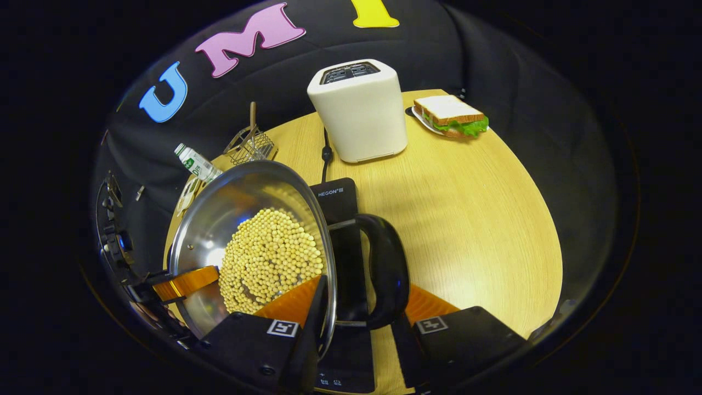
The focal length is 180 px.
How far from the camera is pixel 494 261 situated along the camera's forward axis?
0.15 meters

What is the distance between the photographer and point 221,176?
7.41 inches

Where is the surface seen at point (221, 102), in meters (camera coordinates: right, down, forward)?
(-0.506, -0.438, 0.427)

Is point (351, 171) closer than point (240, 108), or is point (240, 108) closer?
point (351, 171)

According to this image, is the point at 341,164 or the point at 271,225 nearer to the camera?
the point at 271,225

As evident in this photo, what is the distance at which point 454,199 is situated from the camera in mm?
216

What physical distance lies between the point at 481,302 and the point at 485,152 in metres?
0.27

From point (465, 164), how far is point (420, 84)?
541mm

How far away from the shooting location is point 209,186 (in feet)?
0.61

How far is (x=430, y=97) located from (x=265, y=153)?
41.0cm

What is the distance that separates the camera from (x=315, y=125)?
1.428ft

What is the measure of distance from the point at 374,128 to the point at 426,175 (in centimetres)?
11.2

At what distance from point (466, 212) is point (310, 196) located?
20.0 cm

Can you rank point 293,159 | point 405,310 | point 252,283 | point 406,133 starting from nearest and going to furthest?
point 405,310 → point 252,283 → point 406,133 → point 293,159

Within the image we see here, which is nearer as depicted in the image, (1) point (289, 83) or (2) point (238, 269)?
(2) point (238, 269)

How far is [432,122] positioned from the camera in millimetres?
264

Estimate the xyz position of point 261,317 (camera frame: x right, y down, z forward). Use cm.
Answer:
(-4.6, 6.7, 6.2)

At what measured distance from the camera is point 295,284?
0.526 ft

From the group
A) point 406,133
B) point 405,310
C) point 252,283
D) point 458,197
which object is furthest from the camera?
point 406,133

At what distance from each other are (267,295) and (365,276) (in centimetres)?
11.7

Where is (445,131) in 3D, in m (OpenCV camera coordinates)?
(0.159, -0.138, 0.248)

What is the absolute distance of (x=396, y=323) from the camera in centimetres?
7.2

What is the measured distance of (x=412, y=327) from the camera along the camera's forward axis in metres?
0.06
